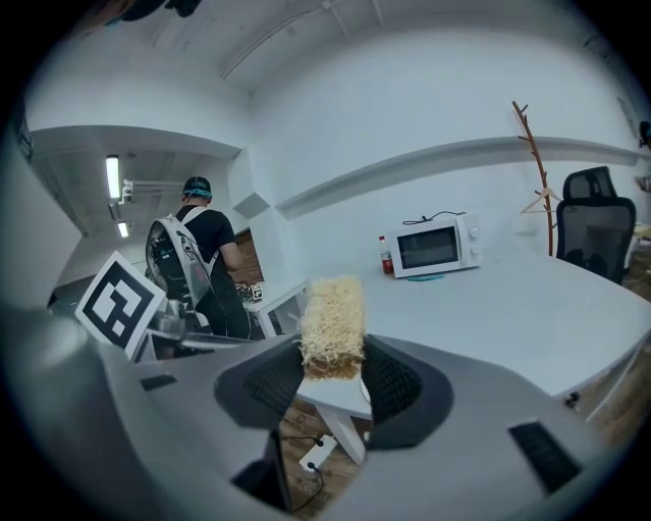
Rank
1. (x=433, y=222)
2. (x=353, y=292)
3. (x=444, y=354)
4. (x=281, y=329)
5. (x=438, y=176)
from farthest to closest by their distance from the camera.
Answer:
(x=281, y=329) > (x=438, y=176) > (x=433, y=222) > (x=353, y=292) > (x=444, y=354)

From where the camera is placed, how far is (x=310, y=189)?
3.957 ft

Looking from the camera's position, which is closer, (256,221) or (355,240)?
(355,240)

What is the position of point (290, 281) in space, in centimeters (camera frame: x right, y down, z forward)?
(-30.4, 18.8, 132.5)

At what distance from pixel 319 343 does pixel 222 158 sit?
1.969 metres

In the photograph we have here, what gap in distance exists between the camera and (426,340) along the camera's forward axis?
0.994ft

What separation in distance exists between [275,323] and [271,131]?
2171 millimetres

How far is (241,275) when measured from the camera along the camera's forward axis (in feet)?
6.828

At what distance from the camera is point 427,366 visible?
0.176 feet

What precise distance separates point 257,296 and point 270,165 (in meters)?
1.225

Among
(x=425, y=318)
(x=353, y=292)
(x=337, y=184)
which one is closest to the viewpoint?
(x=353, y=292)

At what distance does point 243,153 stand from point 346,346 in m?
1.794

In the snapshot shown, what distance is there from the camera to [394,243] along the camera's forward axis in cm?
69.5

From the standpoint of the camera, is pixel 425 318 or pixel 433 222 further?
pixel 433 222

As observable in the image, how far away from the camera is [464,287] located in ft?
1.475

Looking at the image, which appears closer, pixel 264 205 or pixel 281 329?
pixel 264 205

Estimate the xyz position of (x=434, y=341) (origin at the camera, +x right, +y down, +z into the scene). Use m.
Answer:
(0.252, 0.188, 0.288)

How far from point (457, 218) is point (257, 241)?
1.663 metres

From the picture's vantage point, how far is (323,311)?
0.112 m

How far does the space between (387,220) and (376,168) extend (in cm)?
40.5

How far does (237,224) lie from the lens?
5.861 feet

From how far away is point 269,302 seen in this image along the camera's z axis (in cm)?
93.3

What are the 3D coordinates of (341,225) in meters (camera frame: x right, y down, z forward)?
(0.138, -0.295, 1.283)
